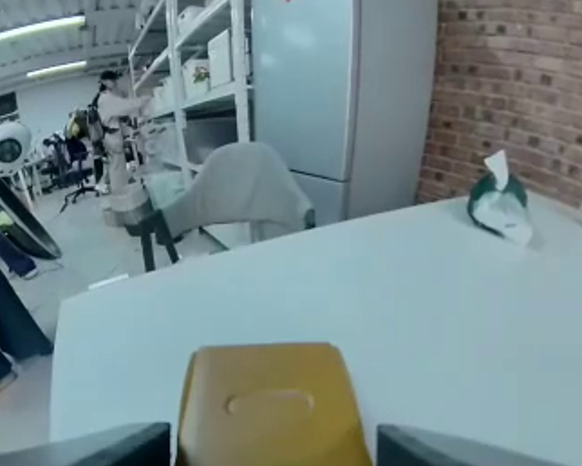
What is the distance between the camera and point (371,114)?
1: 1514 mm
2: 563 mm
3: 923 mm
3: 923 mm
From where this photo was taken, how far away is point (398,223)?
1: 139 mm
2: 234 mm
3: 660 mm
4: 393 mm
4: 393 mm
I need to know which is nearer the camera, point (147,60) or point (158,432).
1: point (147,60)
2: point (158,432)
2: point (158,432)
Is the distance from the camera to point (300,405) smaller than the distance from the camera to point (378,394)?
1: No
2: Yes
2: Yes
